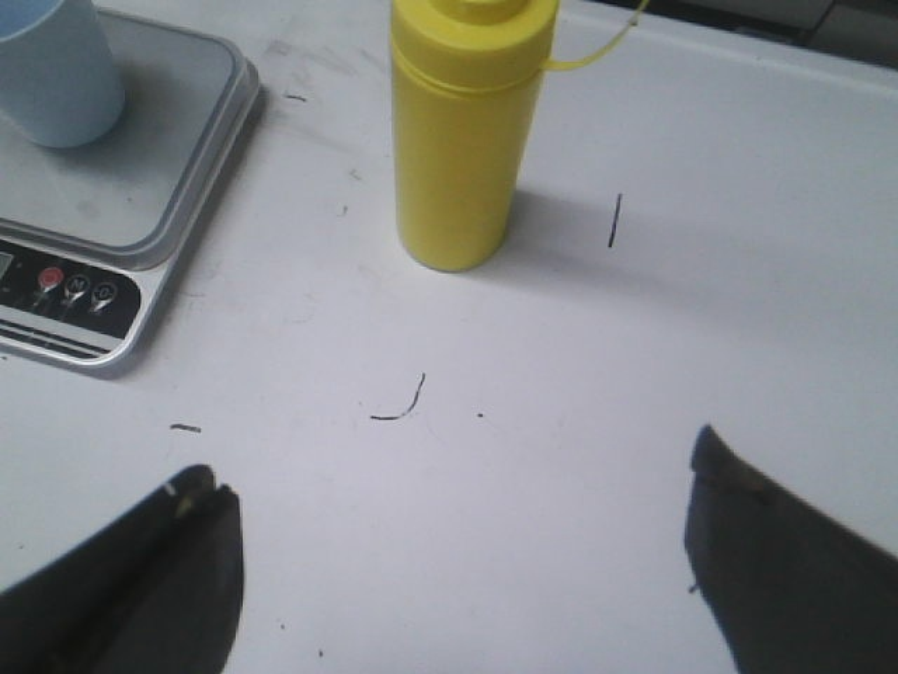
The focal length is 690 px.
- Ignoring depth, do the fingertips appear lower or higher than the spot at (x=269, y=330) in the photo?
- lower
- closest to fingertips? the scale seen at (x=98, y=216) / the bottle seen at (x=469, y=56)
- the bottle
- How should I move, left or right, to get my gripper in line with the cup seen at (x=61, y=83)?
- left
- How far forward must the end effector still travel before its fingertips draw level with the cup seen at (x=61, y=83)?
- 23.5 cm
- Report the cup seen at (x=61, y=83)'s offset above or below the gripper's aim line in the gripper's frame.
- 6.1 cm up
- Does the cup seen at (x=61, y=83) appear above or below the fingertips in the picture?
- above
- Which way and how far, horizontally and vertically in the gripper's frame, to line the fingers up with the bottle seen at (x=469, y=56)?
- 0.4 cm right, then 7.2 cm up
